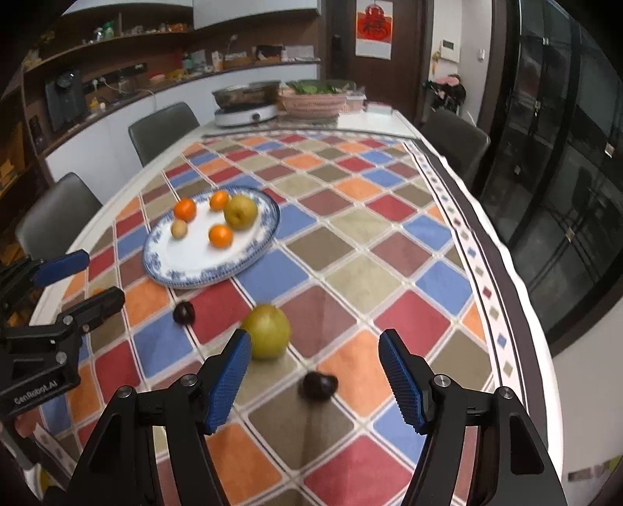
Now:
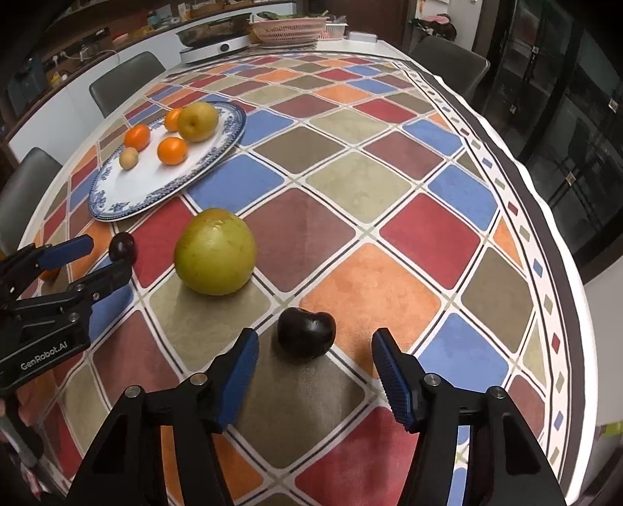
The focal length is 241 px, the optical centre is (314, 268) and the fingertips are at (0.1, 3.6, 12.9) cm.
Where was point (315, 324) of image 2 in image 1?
[325, 380]
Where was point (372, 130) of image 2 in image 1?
[378, 230]
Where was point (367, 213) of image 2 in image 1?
[366, 307]
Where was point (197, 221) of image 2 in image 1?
[257, 312]
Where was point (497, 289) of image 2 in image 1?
[459, 360]
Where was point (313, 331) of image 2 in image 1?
[324, 384]
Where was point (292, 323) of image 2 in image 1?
[311, 380]
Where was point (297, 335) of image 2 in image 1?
[313, 386]
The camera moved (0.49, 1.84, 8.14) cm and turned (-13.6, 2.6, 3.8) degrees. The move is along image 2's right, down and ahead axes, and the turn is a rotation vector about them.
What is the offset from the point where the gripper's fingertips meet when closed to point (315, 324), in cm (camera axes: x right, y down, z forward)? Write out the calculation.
Same point in image 1: (325, 380)
Lens distortion: small
With the camera's turn undone = (325, 380) rotated by (13.6, -2.6, -3.8) degrees = (319, 316)
Disparity in y = 316 - 324 = -8 px, too small to triangulate
Depth by eye ≈ 11.1 cm
Right of the camera = (x - centre x) * depth / focal length = (315 - 314) * 11.1 / 241 = 0.0 cm
Down from the camera = (y - centre y) * depth / focal length = (324 - 268) * 11.1 / 241 = 2.6 cm
Offset = (right, down, depth) - fingertips = (0.0, 2.6, 11.1) - (0.1, 3.6, 12.9) = (-0.1, -1.0, -1.8) cm
If I closed now, would that point be between the fingertips? maybe
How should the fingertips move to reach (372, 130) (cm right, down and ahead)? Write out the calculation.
Same point in image 1: (378, 230)
Lens distortion: too large to triangulate
Depth by eye ≈ 22.9 cm
Right of the camera ≈ 6.3 cm
Down from the camera ≈ -15.3 cm
Offset = (right, down, depth) - fingertips = (6.3, -15.3, 22.9) - (0.1, 3.6, 12.9) = (6.2, -18.9, 10.0) cm
If I closed now, would that point be between the fingertips? no
